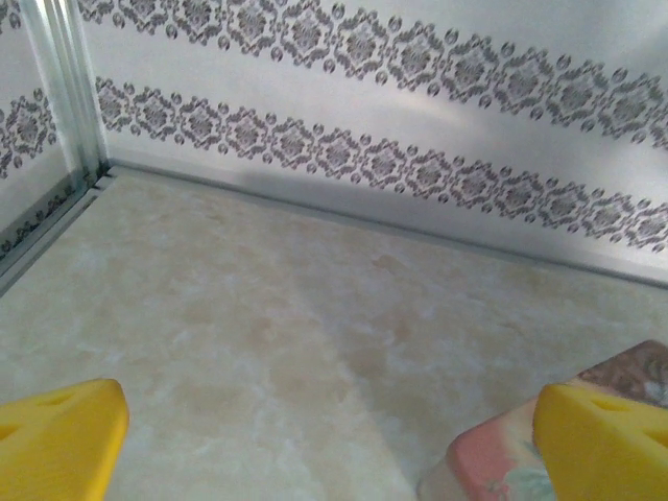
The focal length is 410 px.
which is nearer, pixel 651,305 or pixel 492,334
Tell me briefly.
Of pixel 492,334 and pixel 651,305, the one nearer the lens is pixel 492,334.
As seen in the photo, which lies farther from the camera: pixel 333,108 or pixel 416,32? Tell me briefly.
Between pixel 333,108 and pixel 416,32, the one lying at greater depth is pixel 333,108.
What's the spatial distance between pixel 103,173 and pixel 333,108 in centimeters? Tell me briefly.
Pixel 333,108 lies at a distance from pixel 103,173 of about 33.3 cm.
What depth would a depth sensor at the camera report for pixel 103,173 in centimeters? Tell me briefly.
The distance between the lens and pixel 103,173 is 56.6 cm.
